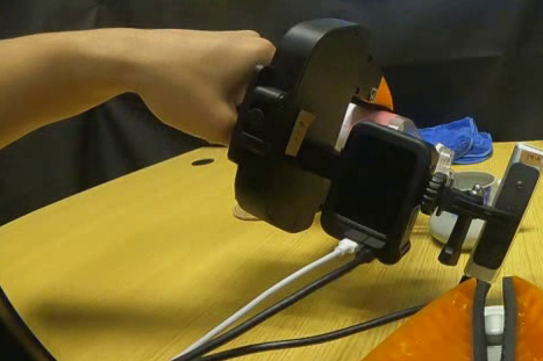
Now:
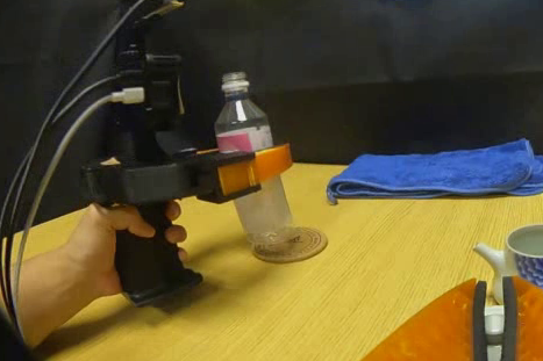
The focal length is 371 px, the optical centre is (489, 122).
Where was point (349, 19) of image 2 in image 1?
[311, 14]
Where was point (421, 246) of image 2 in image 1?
hidden
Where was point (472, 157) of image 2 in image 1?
[422, 134]
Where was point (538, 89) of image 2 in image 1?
[479, 73]
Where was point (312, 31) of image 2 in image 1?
[279, 27]
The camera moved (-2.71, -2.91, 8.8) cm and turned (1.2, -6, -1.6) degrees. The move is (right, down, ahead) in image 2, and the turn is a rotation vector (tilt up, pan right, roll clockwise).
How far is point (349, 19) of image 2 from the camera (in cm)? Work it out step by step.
In image 1: (311, 14)
Lens distortion: too large to triangulate
Depth ≈ 64.1 cm
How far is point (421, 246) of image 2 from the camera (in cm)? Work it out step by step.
In image 1: hidden, so can't triangulate
Depth ≈ 38.2 cm
